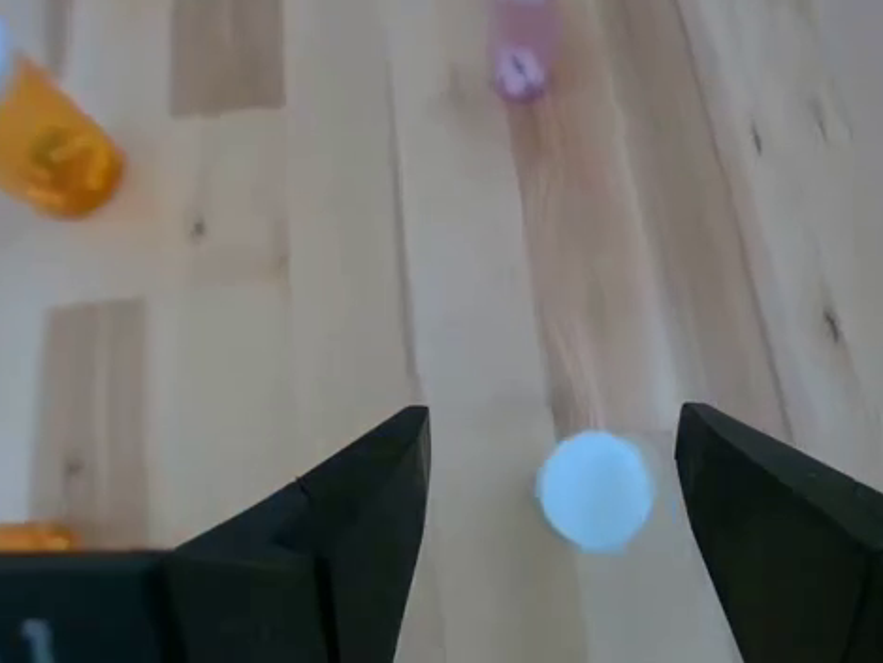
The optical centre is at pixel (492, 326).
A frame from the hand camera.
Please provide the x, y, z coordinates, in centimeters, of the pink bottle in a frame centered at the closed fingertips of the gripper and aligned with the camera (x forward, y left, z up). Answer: 9.6, -0.2, 12.1
